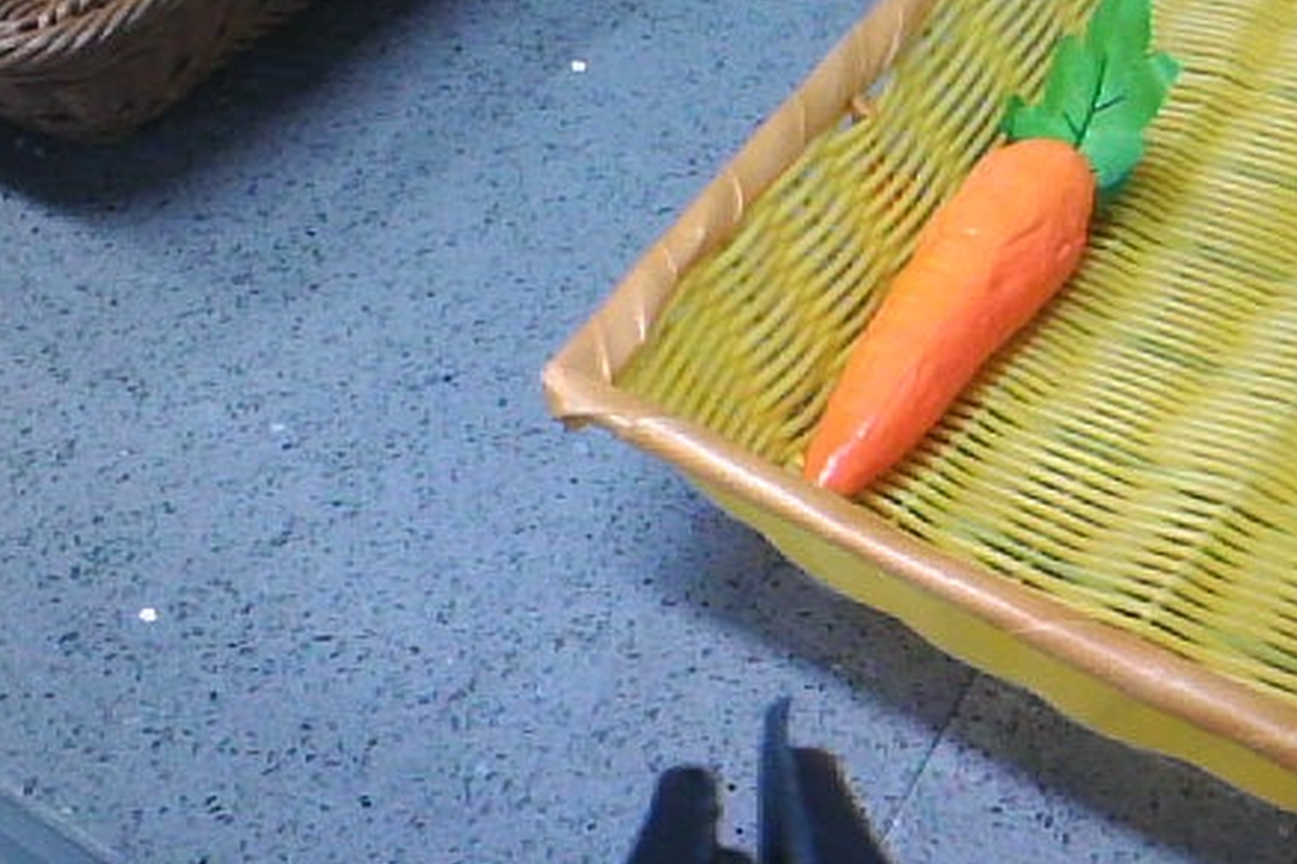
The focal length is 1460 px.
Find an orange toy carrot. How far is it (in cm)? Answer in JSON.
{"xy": [1001, 244], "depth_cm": 38.2}
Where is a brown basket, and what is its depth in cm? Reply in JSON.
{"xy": [69, 43], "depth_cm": 38.7}
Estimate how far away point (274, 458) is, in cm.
38.3
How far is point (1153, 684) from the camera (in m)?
0.265
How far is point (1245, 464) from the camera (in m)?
0.381
